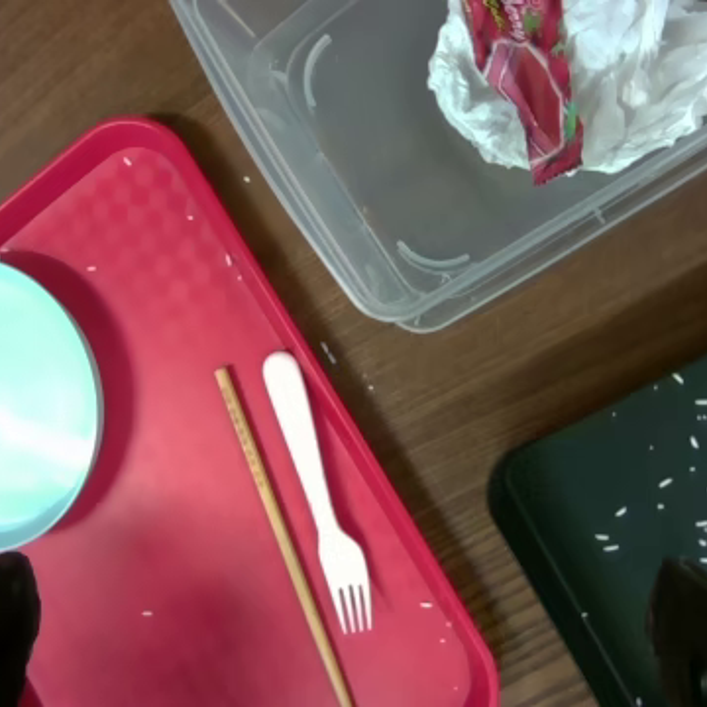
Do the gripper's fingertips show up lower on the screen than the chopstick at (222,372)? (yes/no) Yes
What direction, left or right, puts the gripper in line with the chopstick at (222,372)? Left
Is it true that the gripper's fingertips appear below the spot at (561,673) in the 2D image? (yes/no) No
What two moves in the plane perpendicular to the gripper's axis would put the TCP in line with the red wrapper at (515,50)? 7.9cm to the right / 7.6cm up
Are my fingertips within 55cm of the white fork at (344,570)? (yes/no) Yes
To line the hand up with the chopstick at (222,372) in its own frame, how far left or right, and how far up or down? 7.1cm to the left / 9.4cm down
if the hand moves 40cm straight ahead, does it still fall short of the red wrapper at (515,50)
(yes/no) No
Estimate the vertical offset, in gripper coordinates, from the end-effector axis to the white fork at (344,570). 18.9cm down
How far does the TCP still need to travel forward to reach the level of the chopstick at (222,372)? 26.1cm
